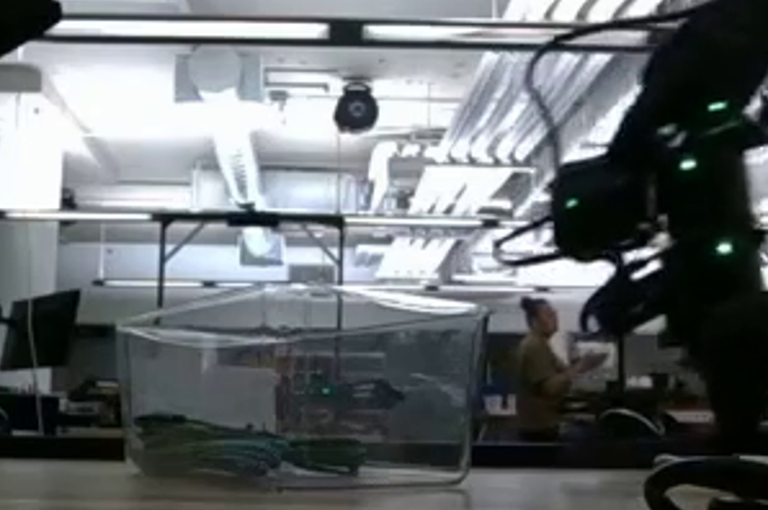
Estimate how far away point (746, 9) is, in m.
0.549
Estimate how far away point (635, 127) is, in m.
0.575
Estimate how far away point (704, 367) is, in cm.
55.5
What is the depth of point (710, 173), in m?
0.555
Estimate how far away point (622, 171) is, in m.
0.599
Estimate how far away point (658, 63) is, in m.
0.572
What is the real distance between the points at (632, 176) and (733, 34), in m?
0.108
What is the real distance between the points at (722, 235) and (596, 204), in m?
0.089
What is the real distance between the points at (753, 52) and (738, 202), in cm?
9.7
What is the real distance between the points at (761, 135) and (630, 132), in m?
0.081
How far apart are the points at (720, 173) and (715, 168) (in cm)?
0.5
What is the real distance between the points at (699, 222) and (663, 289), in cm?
5.2
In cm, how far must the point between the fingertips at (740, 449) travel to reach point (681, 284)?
12.1
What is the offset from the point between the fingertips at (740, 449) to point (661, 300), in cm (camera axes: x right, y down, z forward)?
-6.5, -10.0, -2.5
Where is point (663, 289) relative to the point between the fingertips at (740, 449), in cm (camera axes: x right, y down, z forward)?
-6.0, -10.7, -1.7
